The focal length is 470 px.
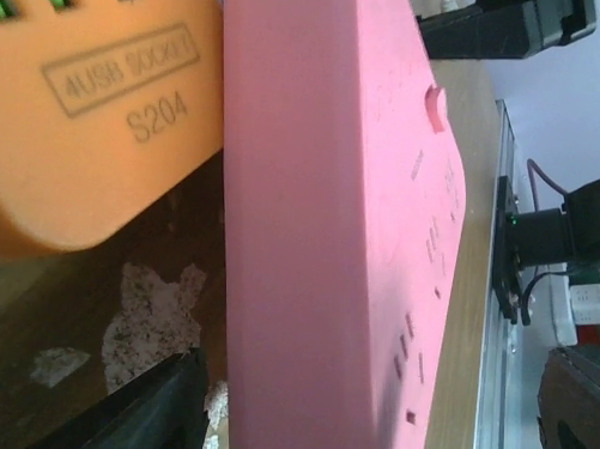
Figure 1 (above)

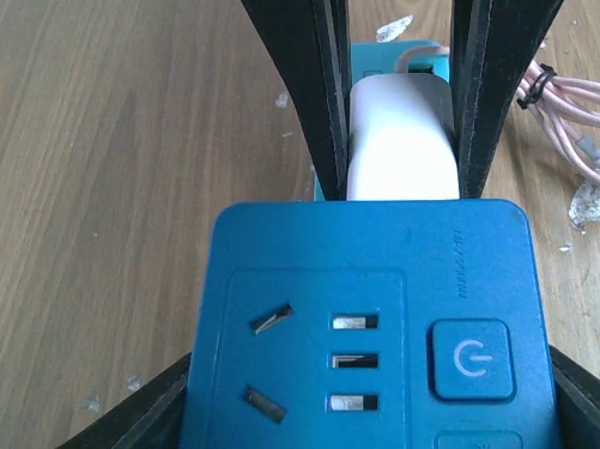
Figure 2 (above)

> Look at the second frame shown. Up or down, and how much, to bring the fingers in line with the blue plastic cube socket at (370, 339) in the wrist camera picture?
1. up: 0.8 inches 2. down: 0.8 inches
1
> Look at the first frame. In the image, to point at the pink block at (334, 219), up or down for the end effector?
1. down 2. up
2
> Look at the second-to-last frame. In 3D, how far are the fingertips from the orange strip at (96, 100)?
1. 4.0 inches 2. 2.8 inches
2
